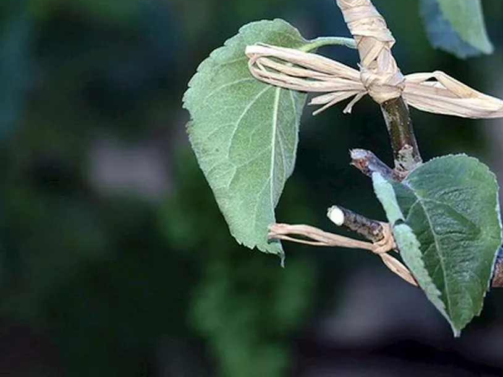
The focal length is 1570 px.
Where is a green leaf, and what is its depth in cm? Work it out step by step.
Location: (246, 133)
Edge pixels: (243, 26), (251, 247)
Size in pixels = sqrt((251 - 243)**2 + (247 - 26)**2) = 221 px
Actual size ~ 7.0 cm
Depth = focal length * actual size / size in pixels = 1570 * 7.0 / 221 = 49.7 cm
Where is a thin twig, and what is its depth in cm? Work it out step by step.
Location: (356, 224)
Edge pixels: (327, 209), (384, 235)
Size in pixels = sqrt((384 - 327)**2 + (235 - 209)**2) = 63 px
Actual size ~ 1.8 cm
Depth = focal length * actual size / size in pixels = 1570 * 1.8 / 63 = 44.9 cm
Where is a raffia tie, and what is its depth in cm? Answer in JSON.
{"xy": [369, 73], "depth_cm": 47.2}
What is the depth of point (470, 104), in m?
0.481
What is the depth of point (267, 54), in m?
0.475
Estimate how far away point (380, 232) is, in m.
0.460
